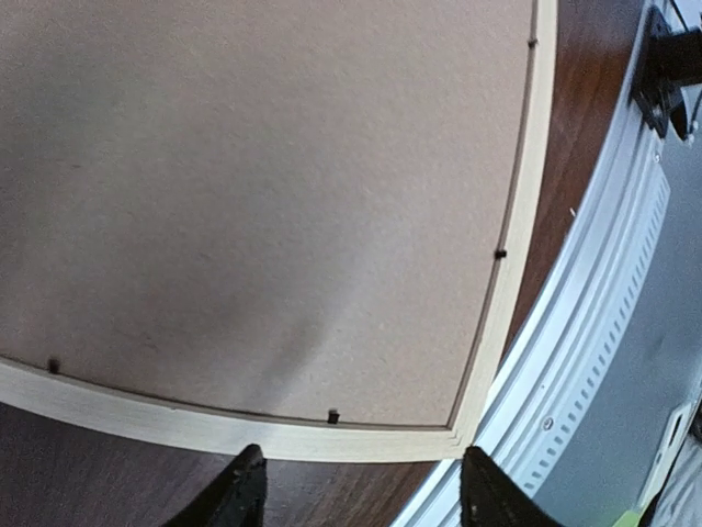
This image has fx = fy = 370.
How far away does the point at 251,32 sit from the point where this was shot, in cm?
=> 12.4 centimeters
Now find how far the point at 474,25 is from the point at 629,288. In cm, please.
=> 26.0 centimeters
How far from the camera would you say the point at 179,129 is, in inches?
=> 4.7 inches
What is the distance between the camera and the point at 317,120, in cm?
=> 14.0 centimeters
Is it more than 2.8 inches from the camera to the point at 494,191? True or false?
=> true
